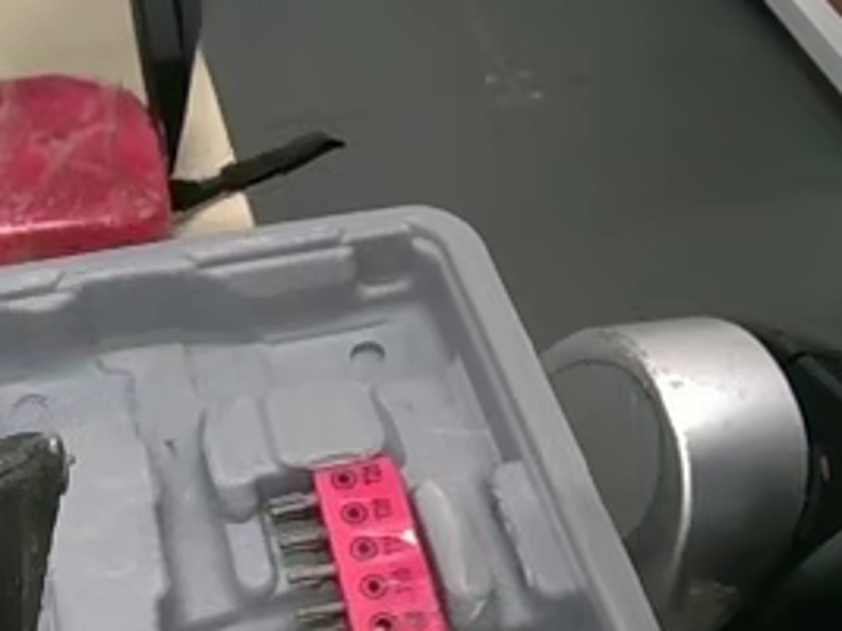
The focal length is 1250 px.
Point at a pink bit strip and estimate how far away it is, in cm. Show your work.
Position in the image: (392, 604)
Edge pixels: (340, 583), (428, 559)
Apparent size = √((428 − 340)² + (583 − 559)²) = 91 px
Physical size ≈ 1.6 cm
Distance = focal length × physical size ÷ apparent size = 1250 × 1.6 ÷ 91 = 22.0 cm
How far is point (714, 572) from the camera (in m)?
0.33
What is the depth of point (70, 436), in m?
0.24
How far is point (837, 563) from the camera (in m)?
0.29
